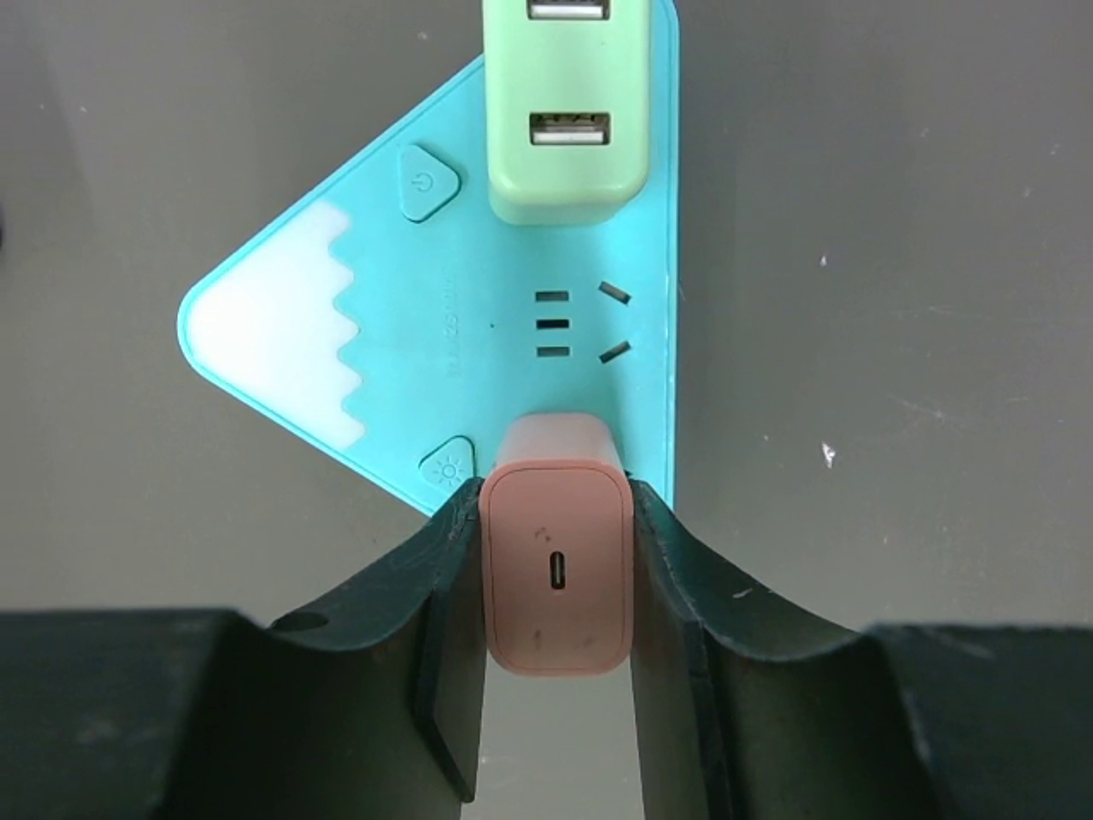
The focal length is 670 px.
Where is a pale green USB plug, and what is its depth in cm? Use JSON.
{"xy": [567, 60], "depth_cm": 9.7}
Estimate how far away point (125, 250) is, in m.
0.20
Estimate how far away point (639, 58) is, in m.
0.10
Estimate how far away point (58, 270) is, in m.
0.20
